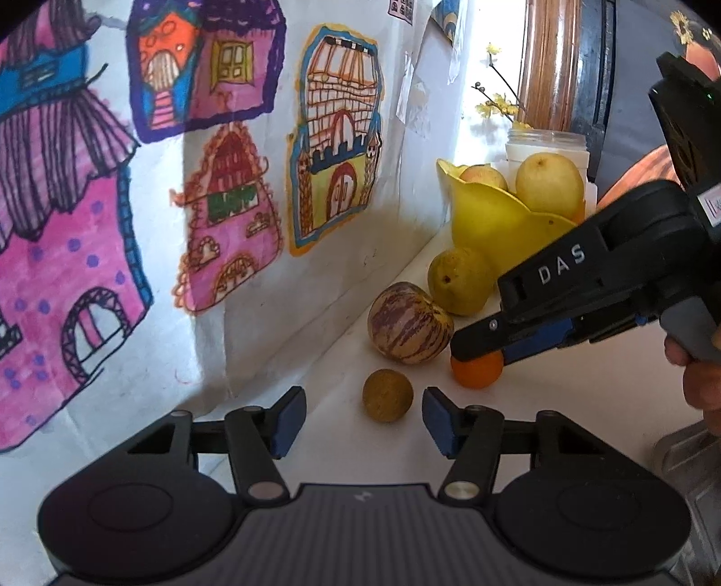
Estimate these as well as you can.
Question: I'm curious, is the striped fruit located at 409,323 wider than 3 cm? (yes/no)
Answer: Yes

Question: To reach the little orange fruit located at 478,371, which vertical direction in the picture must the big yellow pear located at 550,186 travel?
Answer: Down

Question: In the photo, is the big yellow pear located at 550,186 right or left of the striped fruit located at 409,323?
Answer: Right

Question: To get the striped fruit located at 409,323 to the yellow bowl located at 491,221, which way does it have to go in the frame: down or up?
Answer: Up

